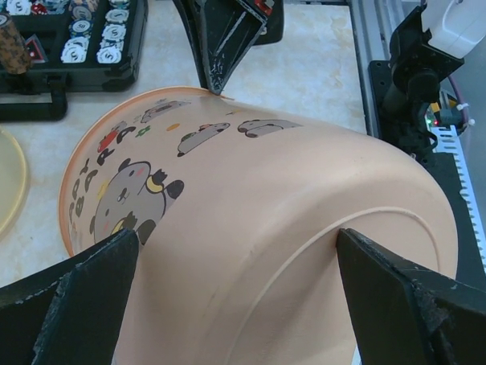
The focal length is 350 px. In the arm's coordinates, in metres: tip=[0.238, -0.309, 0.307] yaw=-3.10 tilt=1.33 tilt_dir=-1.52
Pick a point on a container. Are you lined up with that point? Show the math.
Container: pixel (235, 181)
Spot straight below the gripper: (235, 238)
Gap right in the picture ≈ 0.001 m
Gap up in the picture ≈ 0.016 m
Picture right, in the arm's axes = (cos(yaw), sin(yaw)) = (cos(-3.10), sin(-3.10)) = (-0.999, -0.042)
Picture up, in the arm's axes = (-sin(yaw), cos(yaw)) = (0.042, -0.999)
Move = gap right × picture right + gap up × picture up = 0.001 × (-0.999, -0.042) + 0.016 × (0.042, -0.999) = (0.000, -0.016) m
Target = tip + move = (0.238, -0.309) + (0.000, -0.016) = (0.238, -0.325) m
Distance to move = √(0.000² + (-0.016)²) = 0.016 m
Lined up (within 0.02 m)? 0.016 < 0.02, so yes
